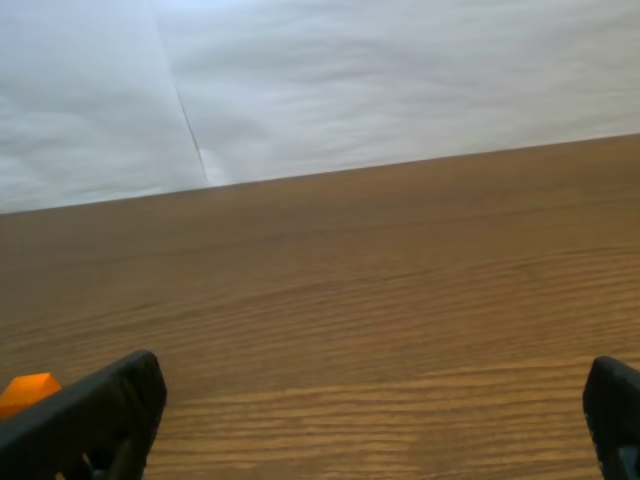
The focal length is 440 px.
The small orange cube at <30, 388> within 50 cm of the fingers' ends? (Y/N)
Y.
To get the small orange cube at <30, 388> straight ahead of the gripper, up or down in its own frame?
Down.
